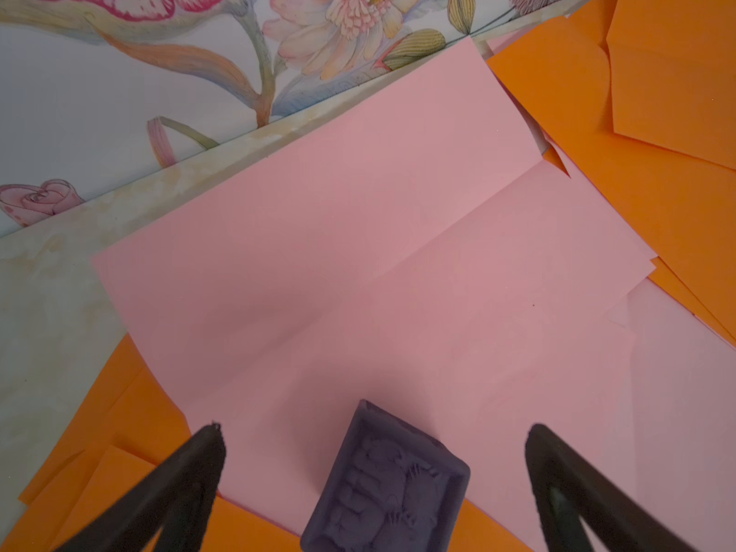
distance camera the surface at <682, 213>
About 8.2 inches
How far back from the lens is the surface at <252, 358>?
About 7.5 inches
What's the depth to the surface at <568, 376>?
About 7.3 inches
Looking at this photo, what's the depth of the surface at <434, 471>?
About 5.4 inches
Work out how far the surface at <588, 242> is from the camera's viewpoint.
About 8.2 inches
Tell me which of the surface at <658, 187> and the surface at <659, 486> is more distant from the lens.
The surface at <658, 187>
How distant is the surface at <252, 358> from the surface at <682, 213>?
About 11.9 inches
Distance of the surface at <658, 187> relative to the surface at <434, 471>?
About 9.4 inches
